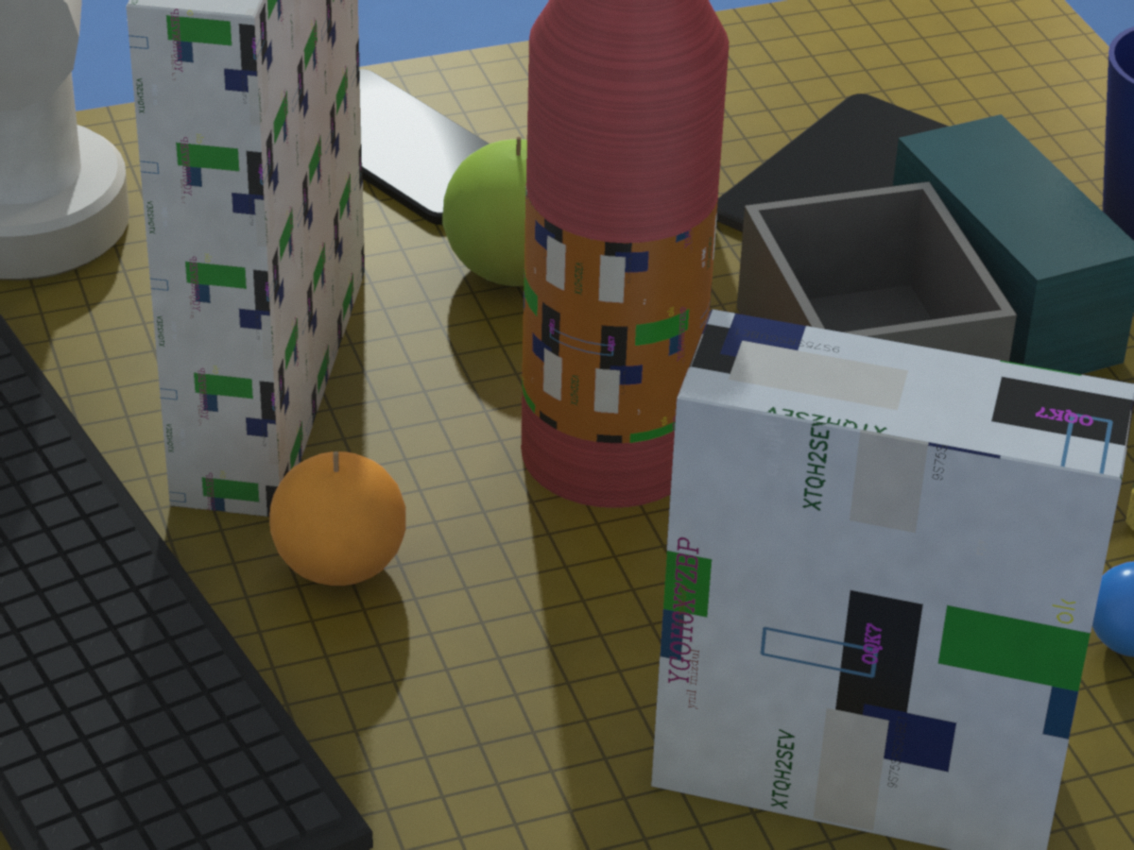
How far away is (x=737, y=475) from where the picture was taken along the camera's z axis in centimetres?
103.1

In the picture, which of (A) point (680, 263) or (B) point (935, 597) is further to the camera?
(A) point (680, 263)

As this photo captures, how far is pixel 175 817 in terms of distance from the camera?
1106 mm

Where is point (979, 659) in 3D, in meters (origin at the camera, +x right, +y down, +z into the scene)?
(0.162, 0.092, 1.056)

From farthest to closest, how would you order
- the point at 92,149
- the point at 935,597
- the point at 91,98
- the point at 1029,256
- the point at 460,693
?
the point at 91,98 → the point at 92,149 → the point at 1029,256 → the point at 460,693 → the point at 935,597

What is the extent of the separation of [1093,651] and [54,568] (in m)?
0.474

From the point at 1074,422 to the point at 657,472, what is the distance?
1.027ft

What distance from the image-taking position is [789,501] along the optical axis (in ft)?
3.388

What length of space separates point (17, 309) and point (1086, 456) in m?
0.634

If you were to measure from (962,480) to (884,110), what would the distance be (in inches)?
23.38

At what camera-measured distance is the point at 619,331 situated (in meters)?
1.225

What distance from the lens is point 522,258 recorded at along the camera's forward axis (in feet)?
4.563

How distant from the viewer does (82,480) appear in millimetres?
1271

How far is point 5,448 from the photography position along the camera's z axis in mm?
1288

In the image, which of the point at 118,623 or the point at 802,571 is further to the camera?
the point at 118,623

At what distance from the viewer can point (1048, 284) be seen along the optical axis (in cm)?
133.2

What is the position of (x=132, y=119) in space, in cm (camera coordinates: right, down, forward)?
(-25.0, -17.6, 154.8)

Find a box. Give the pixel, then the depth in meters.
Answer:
(247, 229), 1.175 meters
